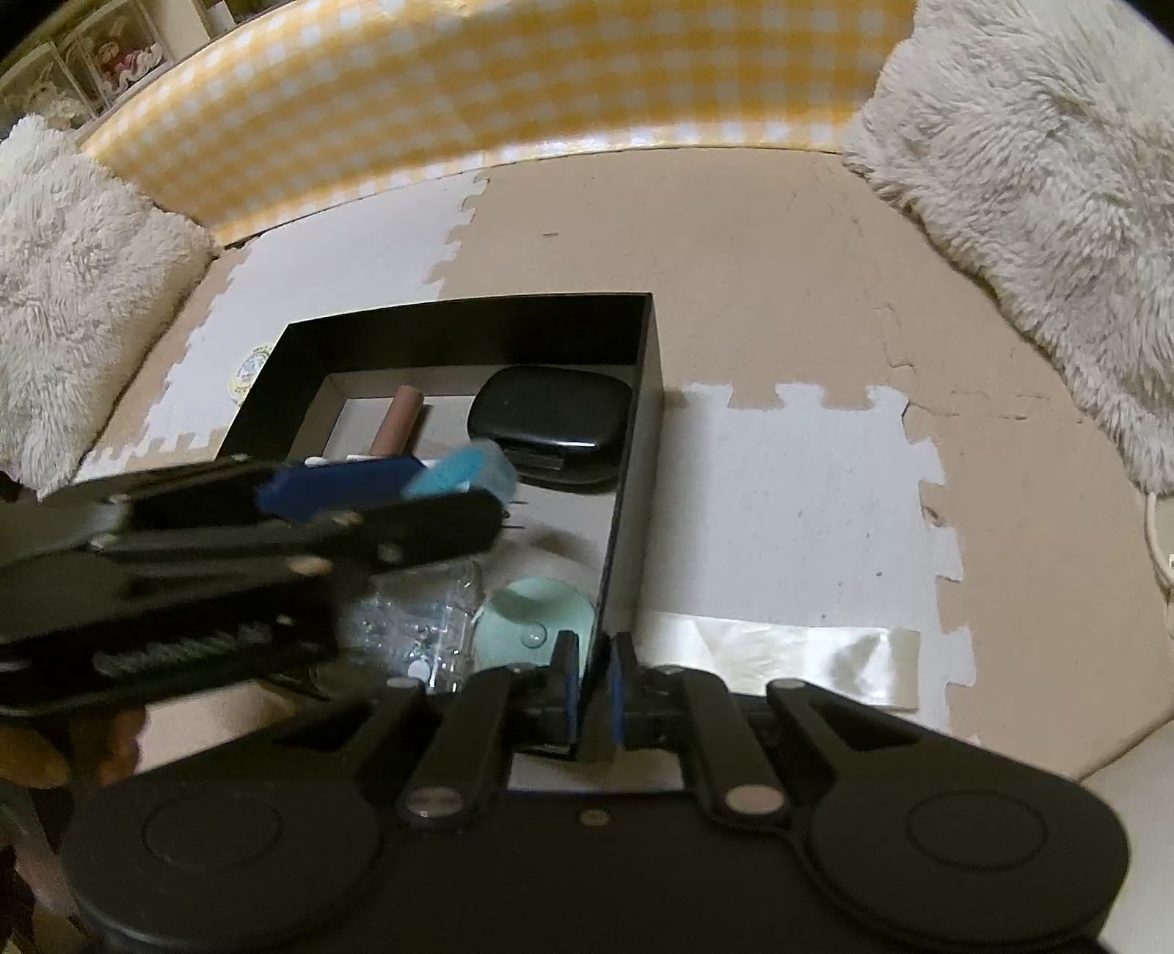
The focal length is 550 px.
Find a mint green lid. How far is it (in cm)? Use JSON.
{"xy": [533, 624], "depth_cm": 20.2}
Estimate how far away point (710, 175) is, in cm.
36.8
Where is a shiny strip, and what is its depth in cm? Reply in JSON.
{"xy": [778, 654], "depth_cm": 20.3}
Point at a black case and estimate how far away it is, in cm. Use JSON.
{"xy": [551, 426], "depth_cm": 23.3}
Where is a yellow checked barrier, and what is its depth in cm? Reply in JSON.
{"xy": [514, 81], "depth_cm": 34.3}
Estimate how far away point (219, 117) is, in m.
0.32
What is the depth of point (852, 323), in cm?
27.6
